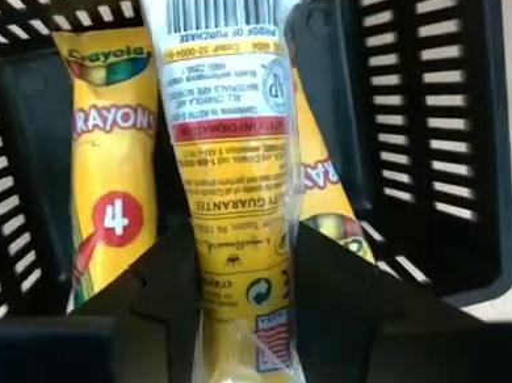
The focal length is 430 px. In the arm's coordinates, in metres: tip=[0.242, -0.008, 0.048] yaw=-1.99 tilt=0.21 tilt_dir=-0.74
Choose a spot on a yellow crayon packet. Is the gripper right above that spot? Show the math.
Yellow crayon packet: at (243, 146)
Spot straight below the gripper: (237, 231)
Gap right in the image ≈ -0.002 m
Gap up in the image ≈ 0.025 m
Image right, in the arm's axes = (cos(yaw), sin(yaw)) = (cos(-1.99), sin(-1.99)) = (-0.407, -0.913)
Image up, in the arm's axes = (-sin(yaw), cos(yaw)) = (0.913, -0.407)
Move = gap right × image right + gap up × image up = -0.002 × (-0.407, -0.913) + 0.025 × (0.913, -0.407) = (0.024, -0.008) m
Goal = tip + move = (0.242, -0.008) + (0.024, -0.008) = (0.266, -0.016) m
Length of the move = √(0.024² + (-0.008)²) = 0.025 m
Lined up (within 0.02 m)? 0.025 ≥ 0.02, so no
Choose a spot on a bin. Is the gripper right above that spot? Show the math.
Bin: at (43, 118)
Spot straight below the gripper: (237, 231)
Gap right in the image ≈ -0.062 m
Gap up in the image ≈ 0.026 m
Image right, in the arm's axes = (cos(yaw), sin(yaw)) = (cos(-1.99), sin(-1.99)) = (-0.407, -0.913)
Image up, in the arm's axes = (-sin(yaw), cos(yaw)) = (0.913, -0.407)
Move = gap right × image right + gap up × image up = -0.062 × (-0.407, -0.913) + 0.026 × (0.913, -0.407) = (0.049, 0.046) m
Goal = tip + move = (0.242, -0.008) + (0.049, 0.046) = (0.291, 0.038) m
Length of the move = √(0.049² + 0.046²) = 0.067 m
Lined up (within 0.02 m)? 0.067 ≥ 0.02, so no
